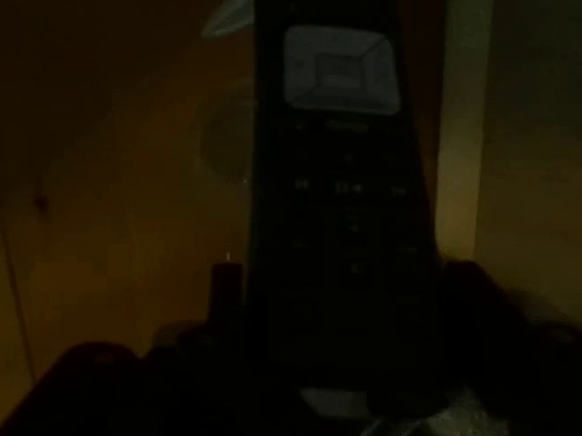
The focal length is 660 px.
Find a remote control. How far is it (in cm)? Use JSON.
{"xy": [344, 255], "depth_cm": 15.6}
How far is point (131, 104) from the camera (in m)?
0.397
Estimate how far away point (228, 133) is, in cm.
42.4
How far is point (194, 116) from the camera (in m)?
0.413
